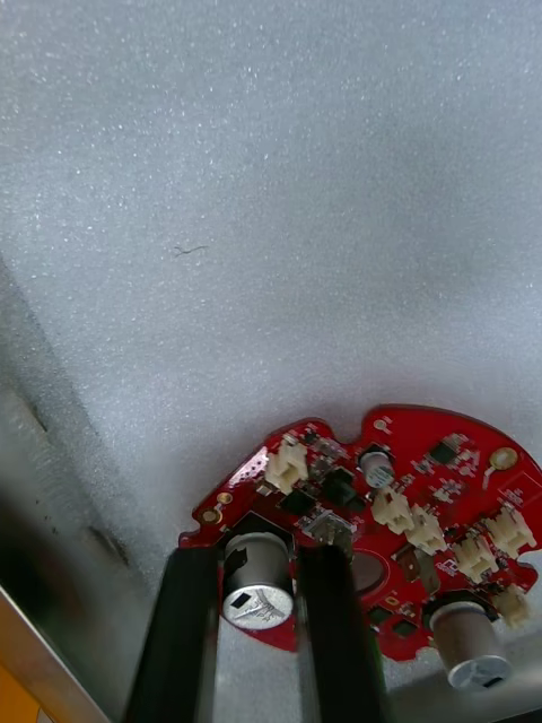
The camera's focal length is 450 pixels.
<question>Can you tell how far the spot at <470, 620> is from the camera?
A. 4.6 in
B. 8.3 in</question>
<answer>A</answer>
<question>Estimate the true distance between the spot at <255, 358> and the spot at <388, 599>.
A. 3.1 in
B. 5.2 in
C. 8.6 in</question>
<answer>A</answer>
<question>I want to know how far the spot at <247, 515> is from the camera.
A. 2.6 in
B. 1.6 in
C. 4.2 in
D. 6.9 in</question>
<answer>C</answer>
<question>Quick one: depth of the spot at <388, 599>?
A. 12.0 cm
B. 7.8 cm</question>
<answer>A</answer>
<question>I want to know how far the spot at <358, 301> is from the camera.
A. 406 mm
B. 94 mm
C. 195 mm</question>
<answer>B</answer>
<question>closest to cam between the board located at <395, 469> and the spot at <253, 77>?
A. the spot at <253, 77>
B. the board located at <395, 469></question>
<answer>A</answer>
